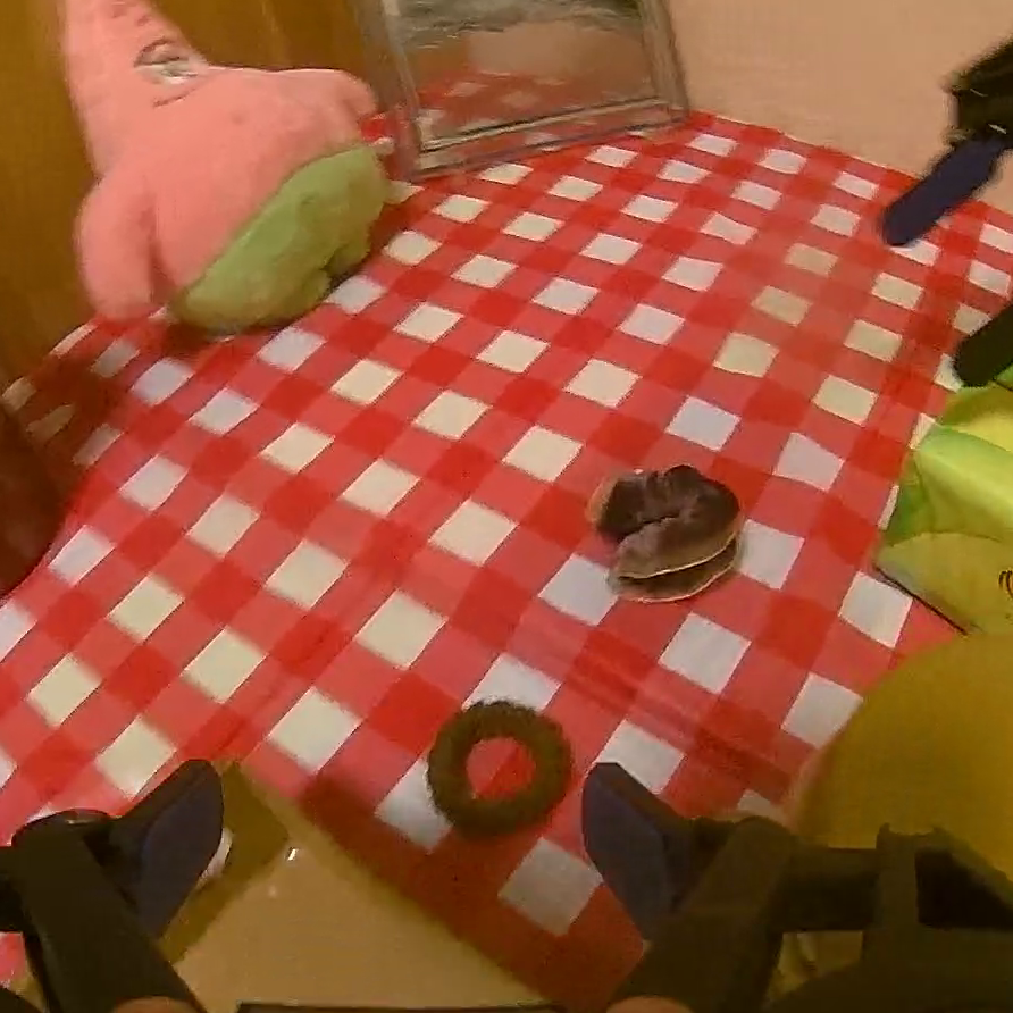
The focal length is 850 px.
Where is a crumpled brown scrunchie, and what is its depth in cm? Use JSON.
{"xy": [670, 535], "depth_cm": 29.7}
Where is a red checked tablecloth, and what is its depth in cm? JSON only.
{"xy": [426, 365], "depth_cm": 43.3}
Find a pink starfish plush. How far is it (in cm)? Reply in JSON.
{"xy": [222, 183], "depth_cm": 39.7}
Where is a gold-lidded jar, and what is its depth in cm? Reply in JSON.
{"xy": [1005, 796], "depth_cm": 13.1}
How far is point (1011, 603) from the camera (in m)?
0.249
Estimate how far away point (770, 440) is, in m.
0.361
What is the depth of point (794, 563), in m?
0.322
